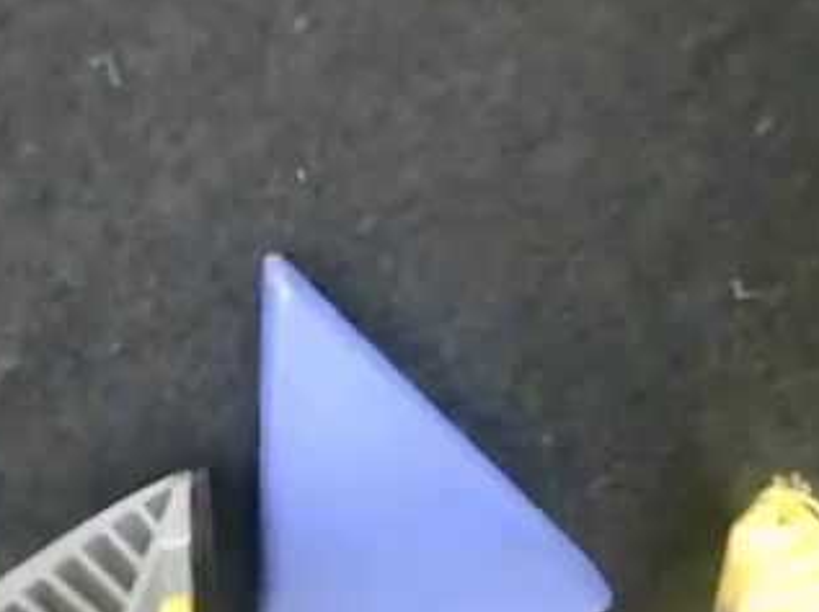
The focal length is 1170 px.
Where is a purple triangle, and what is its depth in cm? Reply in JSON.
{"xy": [375, 587], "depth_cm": 11.5}
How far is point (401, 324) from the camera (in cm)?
11.5
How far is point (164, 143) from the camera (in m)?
0.106
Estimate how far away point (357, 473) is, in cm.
11.3
